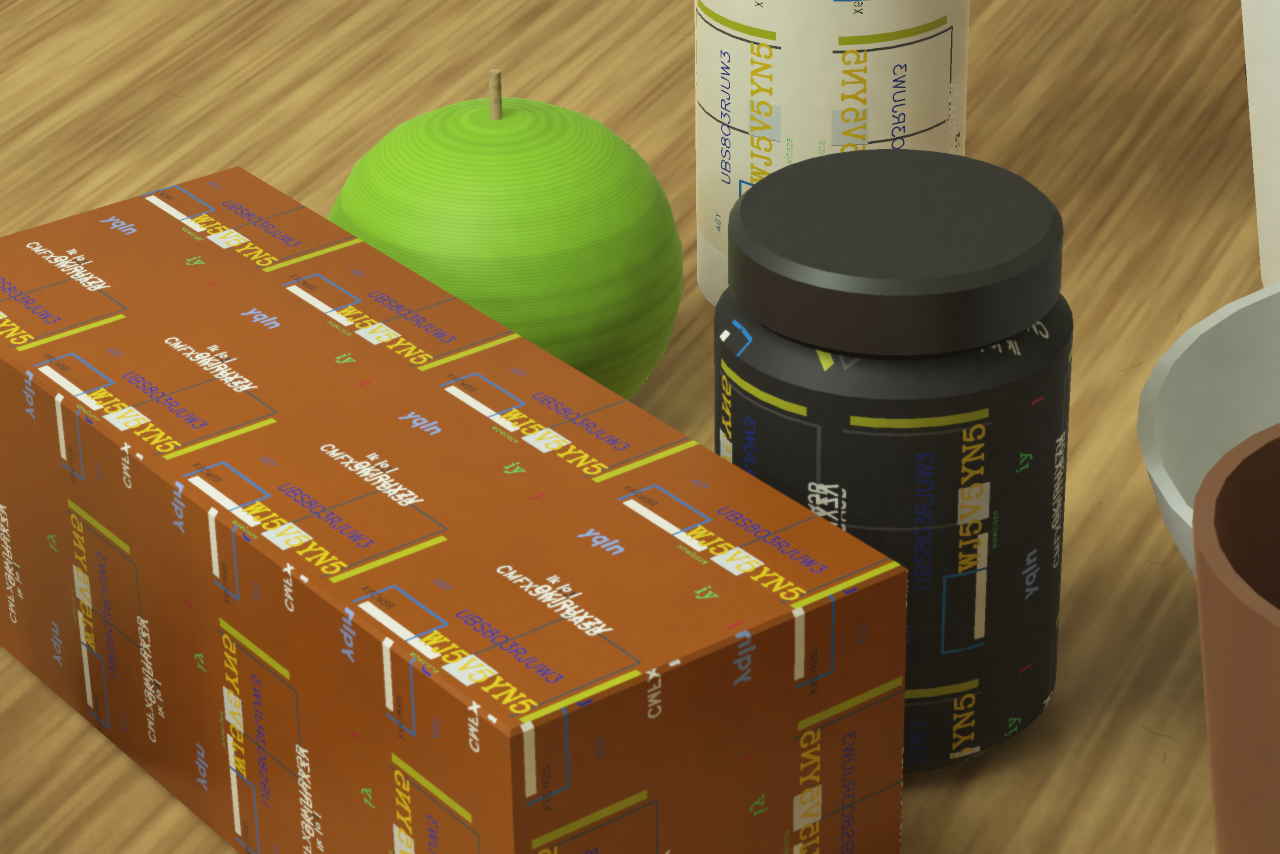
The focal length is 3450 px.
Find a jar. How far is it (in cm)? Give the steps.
Position in the image: (914, 408)
Endpoints: (727, 460), (1066, 460)
Size in pixels = 1066 - 727 = 339 px
Real size ≈ 5.9 cm
Depth = focal length × real size / size in pixels = 3450 × 5.9 / 339 = 60.0 cm
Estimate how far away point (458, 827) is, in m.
0.526
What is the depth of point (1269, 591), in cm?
51.6
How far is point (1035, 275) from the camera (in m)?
0.577
